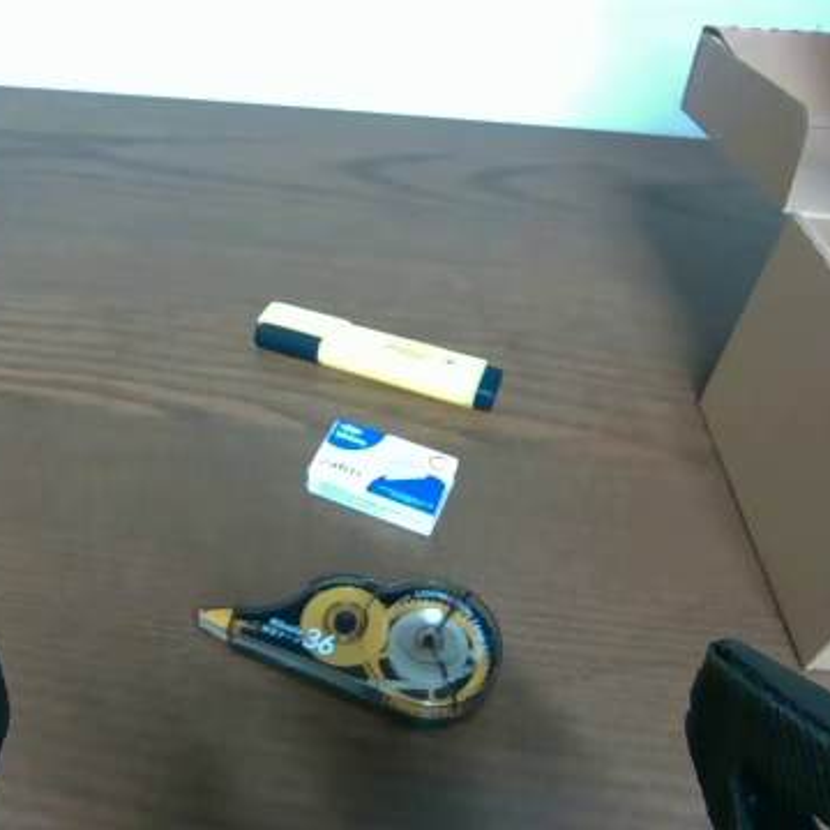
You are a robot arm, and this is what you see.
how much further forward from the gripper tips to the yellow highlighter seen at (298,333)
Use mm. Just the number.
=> 261
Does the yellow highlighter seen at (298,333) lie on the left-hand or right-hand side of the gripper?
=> left
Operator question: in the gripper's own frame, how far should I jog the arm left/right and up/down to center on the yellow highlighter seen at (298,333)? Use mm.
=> 20 to the left and 47 down
